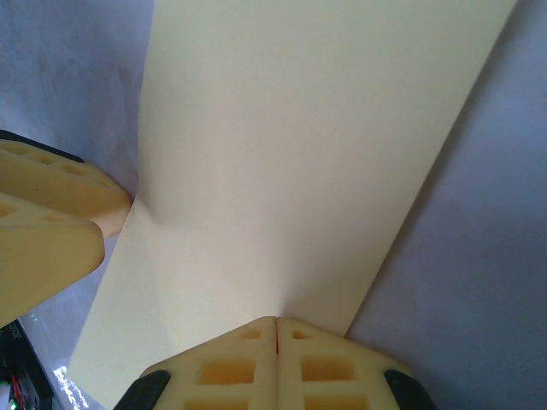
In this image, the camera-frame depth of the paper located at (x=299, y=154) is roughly 8.1 centimeters.
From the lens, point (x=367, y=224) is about 7.3 centimeters away.
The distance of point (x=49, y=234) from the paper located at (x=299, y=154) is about 7.4 centimeters.
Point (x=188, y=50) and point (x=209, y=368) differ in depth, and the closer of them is point (x=209, y=368).
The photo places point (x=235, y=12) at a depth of 8.7 centimeters.
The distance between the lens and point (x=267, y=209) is 9.1 centimeters.
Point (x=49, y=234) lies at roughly 9.5 centimeters from the camera.
